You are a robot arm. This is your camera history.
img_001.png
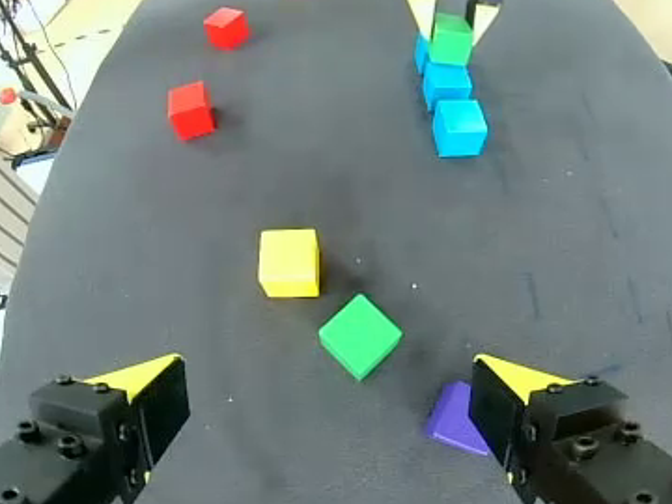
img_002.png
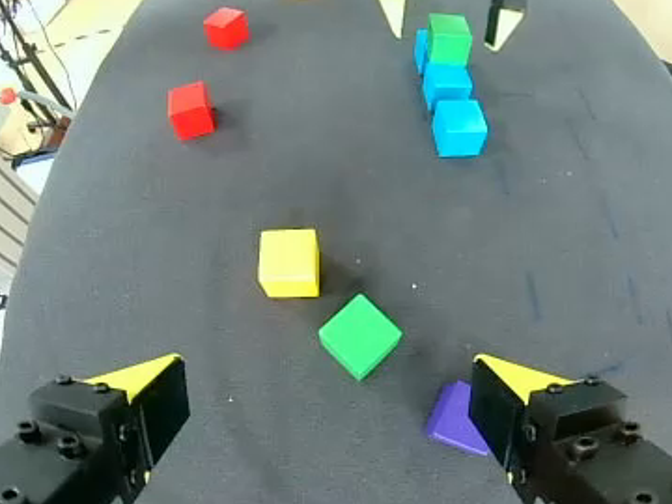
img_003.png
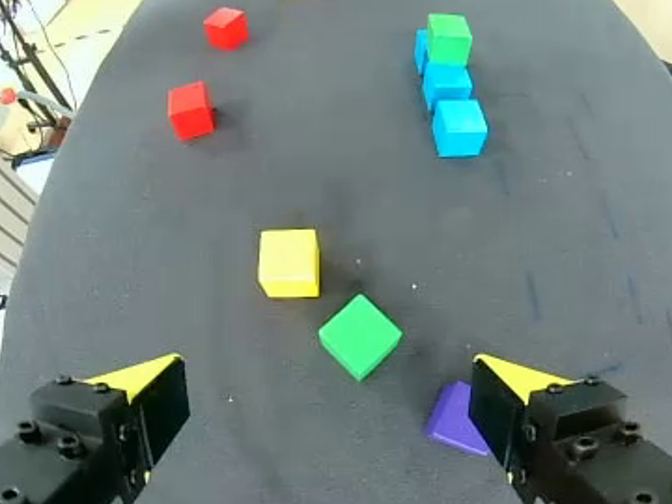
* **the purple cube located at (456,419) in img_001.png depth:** 17 cm
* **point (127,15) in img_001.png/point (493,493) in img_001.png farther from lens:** Point (127,15) in img_001.png
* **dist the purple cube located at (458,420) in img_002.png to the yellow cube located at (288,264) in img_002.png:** 12 cm
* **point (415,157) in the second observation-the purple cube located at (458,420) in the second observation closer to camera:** The purple cube located at (458,420) in the second observation
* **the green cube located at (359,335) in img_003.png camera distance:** 19 cm
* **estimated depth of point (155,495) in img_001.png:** 18 cm
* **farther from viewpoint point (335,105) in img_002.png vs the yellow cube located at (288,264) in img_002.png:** Point (335,105) in img_002.png
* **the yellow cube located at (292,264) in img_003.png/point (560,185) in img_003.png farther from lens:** Point (560,185) in img_003.png
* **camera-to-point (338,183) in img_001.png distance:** 26 cm
